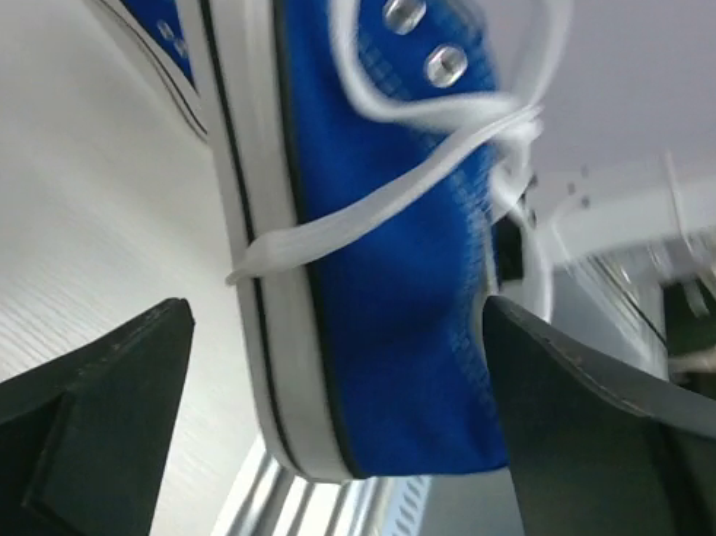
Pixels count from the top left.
(1) Suppose the picture is shown in a mirror. Does the white sole @ <143, 53> then appear on the left?
Solution: no
(2) From the camera's view, which way would the white sole @ <143, 53> have to be slid to move it away from the gripper, right or left?
Solution: left
